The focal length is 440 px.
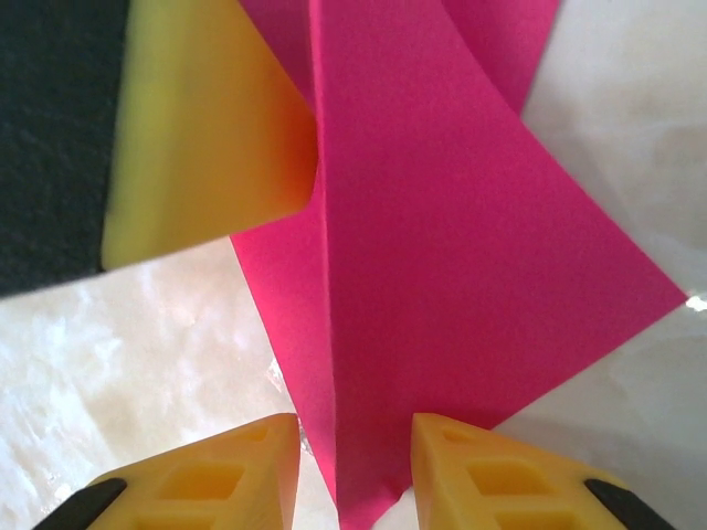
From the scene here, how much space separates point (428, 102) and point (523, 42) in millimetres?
22

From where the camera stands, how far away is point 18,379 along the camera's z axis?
172mm

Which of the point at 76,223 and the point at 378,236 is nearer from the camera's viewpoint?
the point at 76,223

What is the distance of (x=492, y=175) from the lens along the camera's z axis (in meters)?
0.08

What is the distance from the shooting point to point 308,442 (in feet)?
0.36

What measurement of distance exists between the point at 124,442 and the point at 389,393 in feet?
0.34

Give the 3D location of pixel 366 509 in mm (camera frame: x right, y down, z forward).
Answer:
(3, 58, 104)

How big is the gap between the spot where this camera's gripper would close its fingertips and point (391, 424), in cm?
0.8

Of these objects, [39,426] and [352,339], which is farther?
[39,426]

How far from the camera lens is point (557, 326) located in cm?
8.2

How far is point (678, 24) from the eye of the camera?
2.82 inches

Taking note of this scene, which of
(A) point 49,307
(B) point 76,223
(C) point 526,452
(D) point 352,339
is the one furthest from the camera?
(A) point 49,307

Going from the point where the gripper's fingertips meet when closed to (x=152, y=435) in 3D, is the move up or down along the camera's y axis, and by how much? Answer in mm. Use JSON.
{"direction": "down", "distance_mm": 18}

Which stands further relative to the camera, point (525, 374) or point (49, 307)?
point (49, 307)

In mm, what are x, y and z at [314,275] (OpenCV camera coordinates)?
(-9, 1, 103)

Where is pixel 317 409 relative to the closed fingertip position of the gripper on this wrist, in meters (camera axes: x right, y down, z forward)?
(-0.010, -0.001, 0.014)

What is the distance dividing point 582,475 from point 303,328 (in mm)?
65

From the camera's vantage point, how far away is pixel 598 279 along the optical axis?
78mm

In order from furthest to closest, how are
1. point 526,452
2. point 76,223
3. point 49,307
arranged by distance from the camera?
point 49,307, point 526,452, point 76,223

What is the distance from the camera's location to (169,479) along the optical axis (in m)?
0.07

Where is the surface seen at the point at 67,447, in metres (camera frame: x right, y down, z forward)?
(-0.106, 0.066, 0.160)

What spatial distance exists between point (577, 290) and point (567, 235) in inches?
0.41

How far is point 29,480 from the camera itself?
174mm

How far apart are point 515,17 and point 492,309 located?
5.6cm

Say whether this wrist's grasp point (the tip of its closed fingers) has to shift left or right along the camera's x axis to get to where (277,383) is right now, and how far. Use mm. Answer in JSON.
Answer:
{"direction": "left", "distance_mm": 21}

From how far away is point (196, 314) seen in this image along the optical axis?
0.413 feet

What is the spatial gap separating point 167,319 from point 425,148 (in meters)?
0.09
